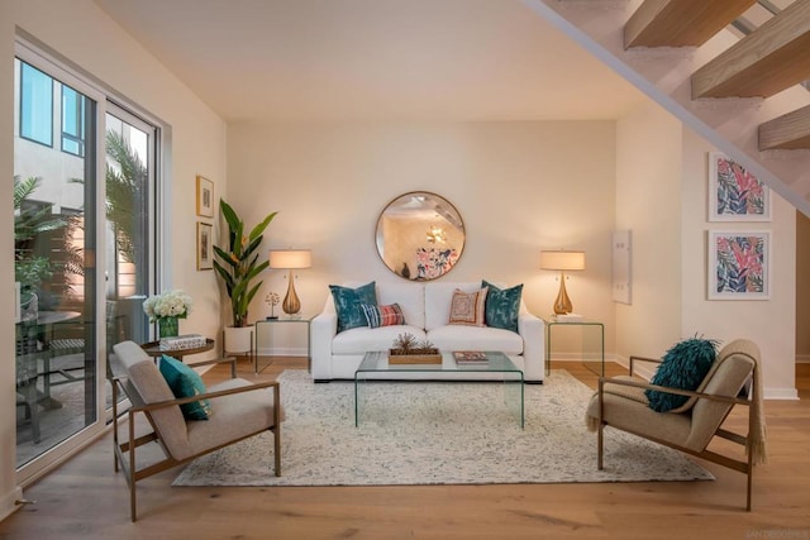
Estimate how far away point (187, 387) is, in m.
2.340
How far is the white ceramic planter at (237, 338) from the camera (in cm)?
502.3
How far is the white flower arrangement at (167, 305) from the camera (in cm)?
323.4
